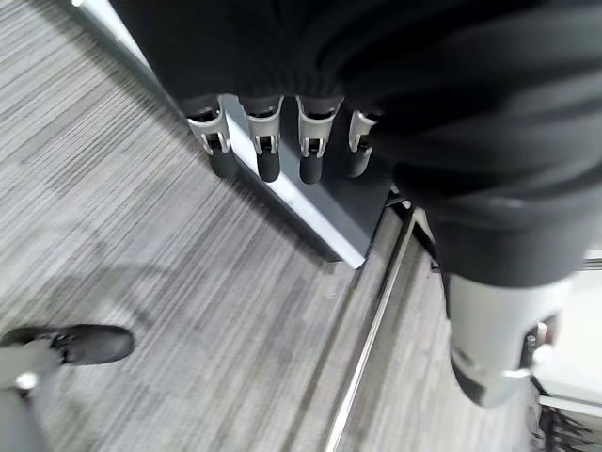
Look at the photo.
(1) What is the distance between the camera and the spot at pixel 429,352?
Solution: Approx. 118.6 cm
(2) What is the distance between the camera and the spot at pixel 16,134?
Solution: Approx. 49.4 cm
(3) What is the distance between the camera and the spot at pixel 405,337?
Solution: Approx. 110.4 cm
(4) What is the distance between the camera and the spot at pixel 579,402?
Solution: Approx. 174.0 cm
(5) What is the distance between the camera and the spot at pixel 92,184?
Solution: Approx. 55.4 cm
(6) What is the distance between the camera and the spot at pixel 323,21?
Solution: Approx. 5.1 cm
